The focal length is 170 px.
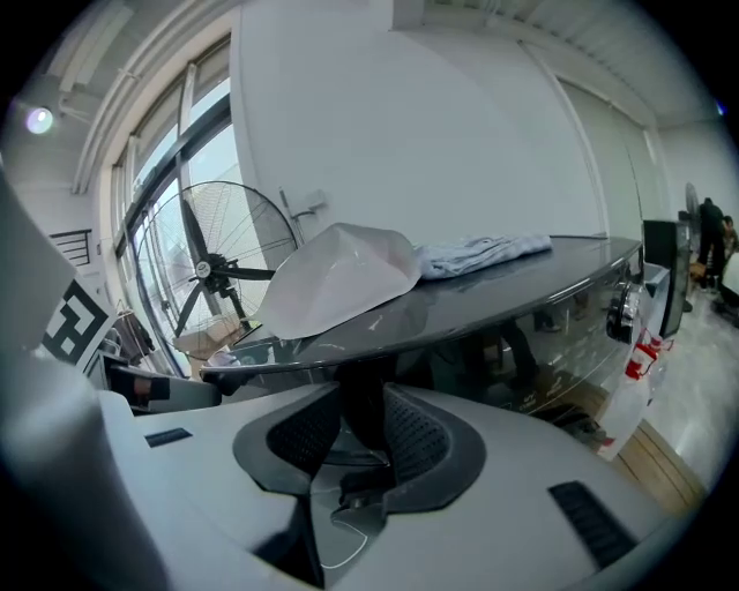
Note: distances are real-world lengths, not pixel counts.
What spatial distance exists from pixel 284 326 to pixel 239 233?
80.3cm

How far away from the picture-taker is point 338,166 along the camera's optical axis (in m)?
0.701

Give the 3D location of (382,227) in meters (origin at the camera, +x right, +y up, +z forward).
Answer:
(0.074, 0.321, 0.769)

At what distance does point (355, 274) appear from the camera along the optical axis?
0.166 metres

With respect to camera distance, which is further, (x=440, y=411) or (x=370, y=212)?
(x=370, y=212)

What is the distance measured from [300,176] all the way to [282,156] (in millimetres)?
166

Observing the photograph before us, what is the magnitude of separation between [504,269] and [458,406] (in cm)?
16.7

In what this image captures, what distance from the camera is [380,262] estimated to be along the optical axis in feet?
0.591

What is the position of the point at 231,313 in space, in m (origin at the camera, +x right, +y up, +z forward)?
(-0.898, -0.103, 0.994)

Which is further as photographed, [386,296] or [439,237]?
[439,237]

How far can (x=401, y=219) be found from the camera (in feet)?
2.467

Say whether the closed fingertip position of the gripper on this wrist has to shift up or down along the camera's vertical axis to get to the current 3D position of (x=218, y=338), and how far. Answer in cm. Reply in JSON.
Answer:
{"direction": "down", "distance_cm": 18.6}

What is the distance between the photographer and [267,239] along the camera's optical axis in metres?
0.684

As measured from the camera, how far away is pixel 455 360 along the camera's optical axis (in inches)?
3.78

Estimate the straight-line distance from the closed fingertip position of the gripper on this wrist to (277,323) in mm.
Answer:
76

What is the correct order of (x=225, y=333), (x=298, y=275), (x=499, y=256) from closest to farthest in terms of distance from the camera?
(x=298, y=275) < (x=499, y=256) < (x=225, y=333)

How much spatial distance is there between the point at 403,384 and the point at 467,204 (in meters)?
0.904

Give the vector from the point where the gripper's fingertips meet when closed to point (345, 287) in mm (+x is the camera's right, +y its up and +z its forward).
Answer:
(-12, 62, 54)

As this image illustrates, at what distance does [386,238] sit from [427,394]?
0.155m

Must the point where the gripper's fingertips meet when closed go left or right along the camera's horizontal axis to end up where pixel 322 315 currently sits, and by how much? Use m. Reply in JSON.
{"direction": "left", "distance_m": 0.031}

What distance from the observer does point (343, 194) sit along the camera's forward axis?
0.738 meters

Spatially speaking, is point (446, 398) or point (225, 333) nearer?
point (446, 398)

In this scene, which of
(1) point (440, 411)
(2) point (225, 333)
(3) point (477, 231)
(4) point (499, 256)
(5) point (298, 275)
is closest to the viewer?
(1) point (440, 411)

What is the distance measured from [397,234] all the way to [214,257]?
2.472 ft

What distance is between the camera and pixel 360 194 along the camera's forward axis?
2.404ft

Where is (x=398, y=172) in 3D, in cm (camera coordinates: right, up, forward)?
(14.8, 57.3, 69.3)

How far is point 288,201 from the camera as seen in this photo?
75.3cm
